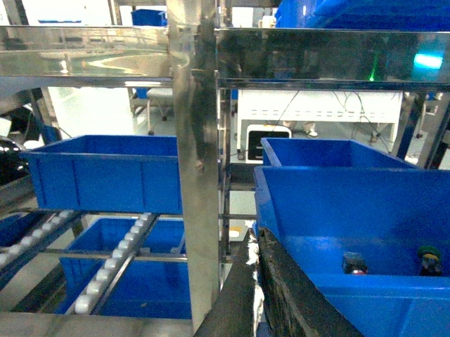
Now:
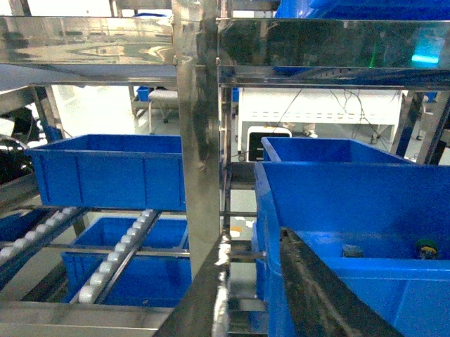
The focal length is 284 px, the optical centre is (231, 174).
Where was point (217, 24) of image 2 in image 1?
[215, 35]
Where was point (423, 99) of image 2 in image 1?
[425, 98]
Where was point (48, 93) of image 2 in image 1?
[44, 94]
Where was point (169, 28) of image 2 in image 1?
[166, 38]
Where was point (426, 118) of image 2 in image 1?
[428, 117]
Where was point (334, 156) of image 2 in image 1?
[334, 157]
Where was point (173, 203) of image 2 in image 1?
[171, 206]
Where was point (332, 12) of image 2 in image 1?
[335, 20]
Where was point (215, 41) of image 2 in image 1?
[213, 52]
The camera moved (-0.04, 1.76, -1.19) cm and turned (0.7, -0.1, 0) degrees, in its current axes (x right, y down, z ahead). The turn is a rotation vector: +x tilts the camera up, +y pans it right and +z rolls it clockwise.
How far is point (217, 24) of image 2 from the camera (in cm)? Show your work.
Same point in image 1: (215, 35)
Lens distortion: small
Without the rotation = (215, 35) rotated by (-0.7, 0.1, 0) degrees = (216, 39)
Disparity in y = 39 − 24 = 15 px
Pixels from centre = 39 − 174 = -135 px
Depth = (focal length × move down − pixels from centre × move ahead) ÷ disparity = (284 × 1.76 − (-135) × (-1.19)) ÷ 15 = (499.84 − 160.65) ÷ 15 = 339.19 ÷ 15 = 22.6 cm
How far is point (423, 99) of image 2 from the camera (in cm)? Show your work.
Same point in image 1: (425, 98)
Lens distortion: small
Without the rotation = (425, 98) rotated by (-0.7, 0.1, 0) degrees = (425, 102)
Disparity in y = 102 − 99 = 3 px, too small to triangulate
Depth ≈ 92.6 cm
